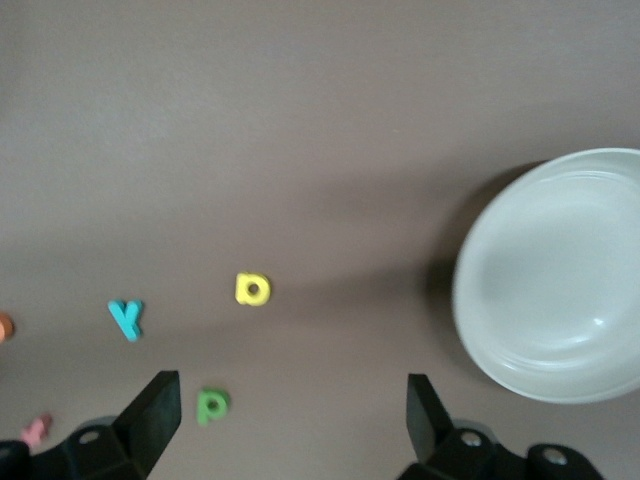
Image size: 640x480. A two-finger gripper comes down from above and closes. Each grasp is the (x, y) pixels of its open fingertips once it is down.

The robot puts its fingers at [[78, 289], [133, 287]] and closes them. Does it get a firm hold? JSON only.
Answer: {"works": false, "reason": "misses"}

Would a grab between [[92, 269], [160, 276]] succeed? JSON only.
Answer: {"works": false, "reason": "misses"}

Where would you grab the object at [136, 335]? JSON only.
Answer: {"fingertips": [[102, 316], [157, 317]]}

